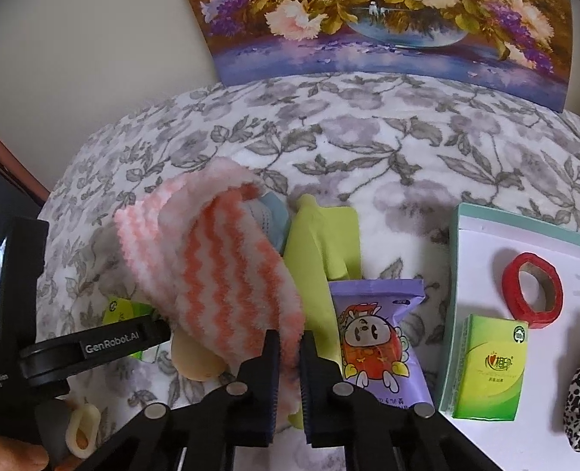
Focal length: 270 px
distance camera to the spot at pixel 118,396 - 17cm.
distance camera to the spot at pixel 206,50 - 40cm.
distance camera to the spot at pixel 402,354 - 11cm.
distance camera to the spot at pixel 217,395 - 7cm.
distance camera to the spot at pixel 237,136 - 31cm.
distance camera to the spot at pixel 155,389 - 17cm.
